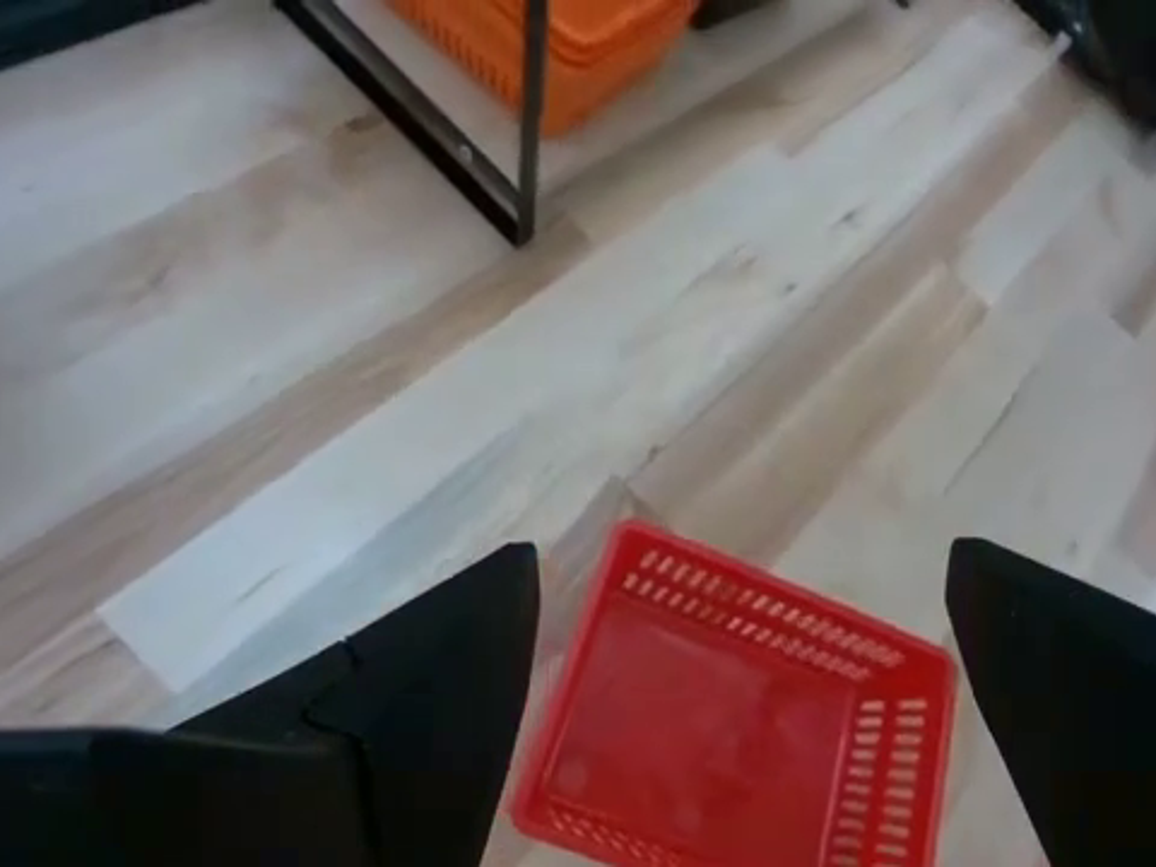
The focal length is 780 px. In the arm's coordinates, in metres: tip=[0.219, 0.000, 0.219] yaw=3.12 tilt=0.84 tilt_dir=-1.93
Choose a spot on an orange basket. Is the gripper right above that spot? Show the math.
Orange basket: pixel (593, 85)
Going straight down, the gripper lands at: (495, 718)
Error right in the picture: about 0.005 m
Error up in the picture: about 0.258 m
Picture right, in the arm's axes = (cos(yaw), sin(yaw)) = (cos(3.12), sin(3.12)) = (-1.000, 0.022)
Picture up, in the arm's axes = (-sin(yaw), cos(yaw)) = (-0.022, -1.000)
Move = error right * picture right + error up * picture up = 0.005 * (-1.000, 0.022) + 0.258 * (-0.022, -1.000) = (-0.011, -0.258) m
New position = tip + move = (0.219, 0.000) + (-0.011, -0.258) = (0.208, -0.258) m
Length of the move = sqrt((-0.011)^2 + (-0.258)^2) = 0.258 m
Lined up (within 0.02 m)? 0.258 >= 0.02, so no
